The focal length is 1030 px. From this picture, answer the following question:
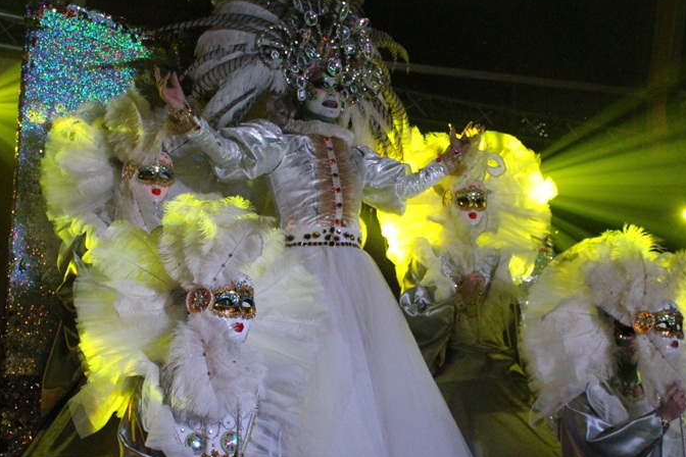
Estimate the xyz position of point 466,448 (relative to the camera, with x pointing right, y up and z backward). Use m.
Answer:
(0.54, -0.96, -4.43)

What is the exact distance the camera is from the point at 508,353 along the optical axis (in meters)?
5.10

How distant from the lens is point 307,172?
4663mm

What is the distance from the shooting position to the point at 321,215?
15.1 ft

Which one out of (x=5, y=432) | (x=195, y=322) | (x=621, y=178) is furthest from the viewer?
(x=621, y=178)

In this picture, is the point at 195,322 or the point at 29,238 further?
the point at 29,238

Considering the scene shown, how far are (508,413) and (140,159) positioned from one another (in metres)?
2.07

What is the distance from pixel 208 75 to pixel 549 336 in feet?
6.38

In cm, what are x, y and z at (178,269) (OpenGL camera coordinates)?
(-57, -14, -360)

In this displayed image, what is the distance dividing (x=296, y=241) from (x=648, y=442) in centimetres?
176

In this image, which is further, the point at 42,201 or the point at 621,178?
the point at 621,178

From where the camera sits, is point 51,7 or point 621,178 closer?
point 51,7

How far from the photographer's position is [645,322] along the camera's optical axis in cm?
441

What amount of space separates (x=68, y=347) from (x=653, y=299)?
2.54 meters

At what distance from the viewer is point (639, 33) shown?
666 centimetres

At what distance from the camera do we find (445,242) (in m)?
5.21

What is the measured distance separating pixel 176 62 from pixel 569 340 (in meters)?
2.33

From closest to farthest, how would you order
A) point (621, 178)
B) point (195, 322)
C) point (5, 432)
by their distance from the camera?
point (195, 322)
point (5, 432)
point (621, 178)

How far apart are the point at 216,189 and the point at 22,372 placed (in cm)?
118

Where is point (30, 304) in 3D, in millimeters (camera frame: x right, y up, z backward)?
(-1390, -340, -4616)

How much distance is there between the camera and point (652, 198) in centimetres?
654

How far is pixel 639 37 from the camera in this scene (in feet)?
21.9

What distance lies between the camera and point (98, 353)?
3564 millimetres
